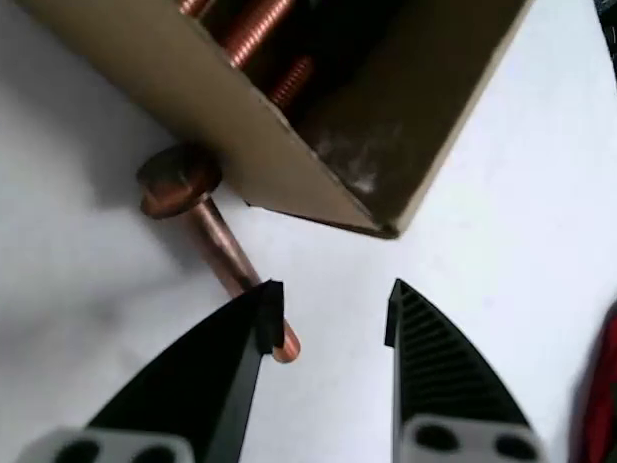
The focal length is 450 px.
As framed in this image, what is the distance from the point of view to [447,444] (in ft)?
0.246

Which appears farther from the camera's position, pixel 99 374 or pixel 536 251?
pixel 536 251

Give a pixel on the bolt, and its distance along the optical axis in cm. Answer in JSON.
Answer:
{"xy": [222, 253], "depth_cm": 12.4}

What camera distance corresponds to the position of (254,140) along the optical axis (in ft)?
0.309

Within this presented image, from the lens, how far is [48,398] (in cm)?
11.0

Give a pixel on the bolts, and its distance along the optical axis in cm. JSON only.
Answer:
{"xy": [254, 26], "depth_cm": 11.8}

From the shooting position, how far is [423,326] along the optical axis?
111 mm

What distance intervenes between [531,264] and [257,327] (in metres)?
0.206

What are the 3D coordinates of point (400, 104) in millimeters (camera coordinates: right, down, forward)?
(23, -32, 113)

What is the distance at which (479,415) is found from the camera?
0.267ft

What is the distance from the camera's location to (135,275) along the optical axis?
0.120 metres

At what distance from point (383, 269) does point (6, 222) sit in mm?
129

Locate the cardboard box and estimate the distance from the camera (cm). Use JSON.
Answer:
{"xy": [176, 91], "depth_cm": 9.4}

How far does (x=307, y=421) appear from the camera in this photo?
16.6 cm

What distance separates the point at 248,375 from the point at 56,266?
0.173 feet

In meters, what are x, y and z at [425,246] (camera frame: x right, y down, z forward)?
(0.051, 0.007, 0.199)

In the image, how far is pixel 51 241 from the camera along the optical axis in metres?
0.107

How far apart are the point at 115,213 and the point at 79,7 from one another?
49 mm

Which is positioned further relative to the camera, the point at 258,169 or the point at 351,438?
the point at 351,438

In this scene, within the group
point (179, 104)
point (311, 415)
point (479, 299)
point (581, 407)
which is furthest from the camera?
point (581, 407)
